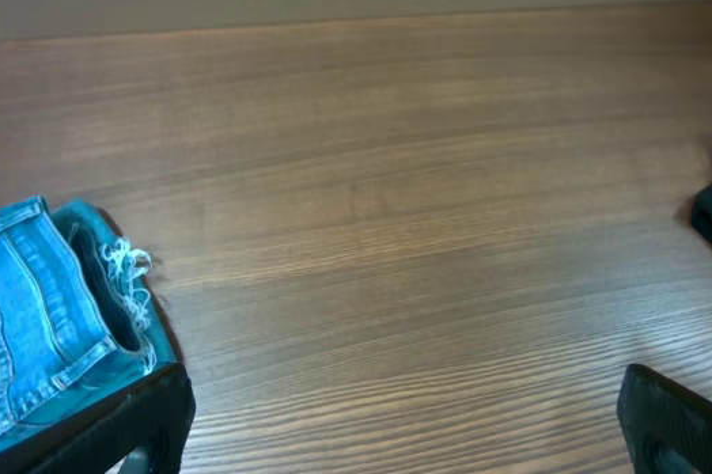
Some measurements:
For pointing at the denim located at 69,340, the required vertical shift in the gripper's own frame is down.
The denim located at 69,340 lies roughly 375mm from the fingertips.
